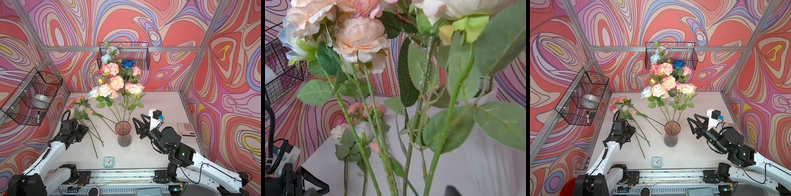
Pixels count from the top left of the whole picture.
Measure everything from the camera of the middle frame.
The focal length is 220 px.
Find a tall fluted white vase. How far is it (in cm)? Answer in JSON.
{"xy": [492, 176], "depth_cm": 39.9}
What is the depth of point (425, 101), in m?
0.216
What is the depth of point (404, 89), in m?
0.221
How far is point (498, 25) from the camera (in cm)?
14.7
